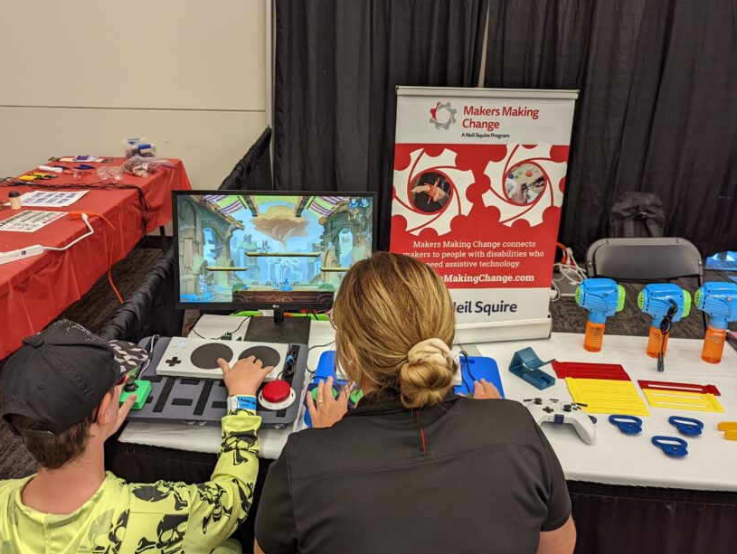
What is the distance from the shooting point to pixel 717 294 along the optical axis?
1715 millimetres

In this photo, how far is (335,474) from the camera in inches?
36.4

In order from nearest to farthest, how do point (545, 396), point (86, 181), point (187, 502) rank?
point (187, 502) → point (545, 396) → point (86, 181)

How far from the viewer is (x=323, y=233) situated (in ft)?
5.69

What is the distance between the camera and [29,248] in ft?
7.77

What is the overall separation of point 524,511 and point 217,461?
69 cm

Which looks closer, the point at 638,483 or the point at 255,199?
the point at 638,483

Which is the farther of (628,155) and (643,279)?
(628,155)

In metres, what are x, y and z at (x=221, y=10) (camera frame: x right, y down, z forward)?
(-0.96, -1.75, 3.90)

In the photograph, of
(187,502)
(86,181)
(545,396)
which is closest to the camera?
(187,502)

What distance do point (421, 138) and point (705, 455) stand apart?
115cm

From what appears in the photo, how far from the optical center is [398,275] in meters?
1.04

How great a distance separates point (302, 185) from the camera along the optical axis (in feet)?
13.5

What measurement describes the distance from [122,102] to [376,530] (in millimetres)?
3956

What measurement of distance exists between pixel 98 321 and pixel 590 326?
251cm

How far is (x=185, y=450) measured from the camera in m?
1.42

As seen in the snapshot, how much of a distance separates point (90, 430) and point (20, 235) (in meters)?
1.87

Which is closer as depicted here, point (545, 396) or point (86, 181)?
point (545, 396)

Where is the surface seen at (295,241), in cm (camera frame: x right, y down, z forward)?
(-21, -10, 174)

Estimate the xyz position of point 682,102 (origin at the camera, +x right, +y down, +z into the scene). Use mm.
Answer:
(1988, -1108, 3875)

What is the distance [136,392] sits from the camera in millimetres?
1448

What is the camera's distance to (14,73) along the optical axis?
4.06m

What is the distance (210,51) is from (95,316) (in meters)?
1.92
